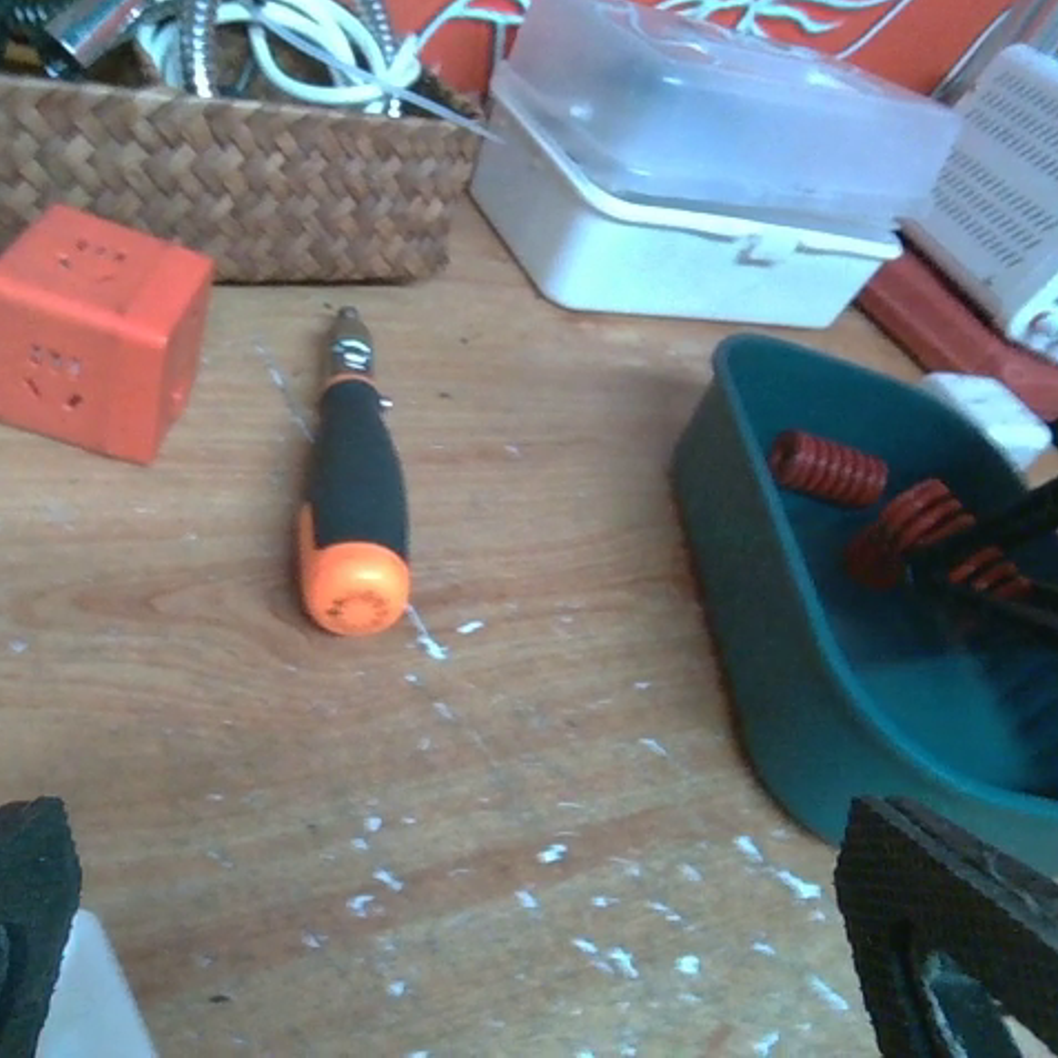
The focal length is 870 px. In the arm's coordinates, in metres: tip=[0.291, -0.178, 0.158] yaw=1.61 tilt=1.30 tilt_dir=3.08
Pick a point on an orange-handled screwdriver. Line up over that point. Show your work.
Orange-handled screwdriver: at (353, 509)
Going straight down, the gripper lands: below the picture
Gap right in the picture ~ 0.000 m
Gap up in the picture ~ 0.166 m
Picture right, in the arm's axes = (cos(yaw), sin(yaw)) = (cos(1.61), sin(1.61)) = (-0.039, 0.999)
Picture up, in the arm's axes = (-sin(yaw), cos(yaw)) = (-0.999, -0.039)
Move = gap right * picture right + gap up * picture up = 0.000 * (-0.039, 0.999) + 0.166 * (-0.999, -0.039) = (-0.166, -0.006) m
Goal = tip + move = (0.291, -0.178) + (-0.166, -0.006) = (0.125, -0.184) m
Distance to move = sqrt((-0.166)**2 + (-0.006)**2) = 0.166 m
Already lined up (within 0.02 m)? 0.166 >= 0.02, so no
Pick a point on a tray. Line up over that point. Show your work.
Tray: at (790, 659)
Going straight down, the gripper lands: below the picture
Gap right in the picture ~ 0.149 m
Gap up in the picture ~ 0.137 m
Picture right, in the arm's axes = (cos(yaw), sin(yaw)) = (cos(1.61), sin(1.61)) = (-0.039, 0.999)
Picture up, in the arm's axes = (-sin(yaw), cos(yaw)) = (-0.999, -0.039)
Move = gap right * picture right + gap up * picture up = 0.149 * (-0.039, 0.999) + 0.137 * (-0.999, -0.039) = (-0.143, 0.144) m
Goal = tip + move = (0.291, -0.178) + (-0.143, 0.144) = (0.148, -0.034) m
Distance to move = sqrt((-0.143)**2 + 0.144**2) = 0.203 m
Already lined up (within 0.02 m)? 0.203 >= 0.02, so no
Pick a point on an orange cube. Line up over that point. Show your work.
Orange cube: at (92, 331)
Going straight down, the gripper lands: below the picture
Gap right in the picture ~ -0.093 m
Gap up in the picture ~ 0.195 m
Picture right, in the arm's axes = (cos(yaw), sin(yaw)) = (cos(1.61), sin(1.61)) = (-0.039, 0.999)
Picture up, in the arm's axes = (-sin(yaw), cos(yaw)) = (-0.999, -0.039)
Move = gap right * picture right + gap up * picture up = -0.093 * (-0.039, 0.999) + 0.195 * (-0.999, -0.039) = (-0.191, -0.101) m
Goal = tip + move = (0.291, -0.178) + (-0.191, -0.101) = (0.100, -0.279) m
Distance to move = sqrt((-0.191)**2 + (-0.101)**2) = 0.216 m
Already lined up (within 0.02 m)? 0.216 >= 0.02, so no
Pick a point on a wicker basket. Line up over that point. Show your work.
Wicker basket: at (145, 160)
Going straight down, the gripper lands: below the picture
Gap right in the picture ~ -0.106 m
Gap up in the picture ~ 0.295 m
Picture right, in the arm's axes = (cos(yaw), sin(yaw)) = (cos(1.61), sin(1.61)) = (-0.039, 0.999)
Picture up, in the arm's axes = (-sin(yaw), cos(yaw)) = (-0.999, -0.039)
Move = gap right * picture right + gap up * picture up = -0.106 * (-0.039, 0.999) + 0.295 * (-0.999, -0.039) = (-0.291, -0.117) m
Goal = tip + move = (0.291, -0.178) + (-0.291, -0.117) = (0.000, -0.295) m
Distance to move = sqrt((-0.291)**2 + (-0.117)**2) = 0.314 m
Already lined up (within 0.02 m)? 0.314 >= 0.02, so no
